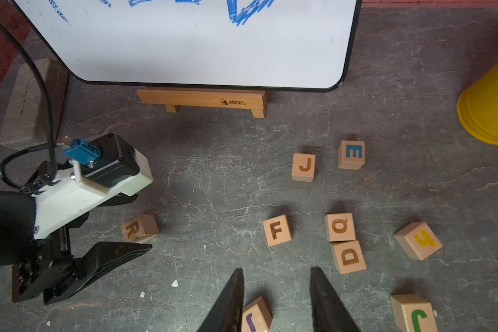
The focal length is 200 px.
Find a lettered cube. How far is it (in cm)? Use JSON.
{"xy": [412, 309], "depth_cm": 20.4}
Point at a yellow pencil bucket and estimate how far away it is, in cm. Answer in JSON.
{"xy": [493, 115], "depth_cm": 23.4}
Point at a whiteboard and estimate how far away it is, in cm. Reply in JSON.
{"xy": [269, 44], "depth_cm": 22.9}
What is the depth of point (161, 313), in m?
0.261
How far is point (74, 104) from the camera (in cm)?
37.4
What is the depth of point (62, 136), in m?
0.356
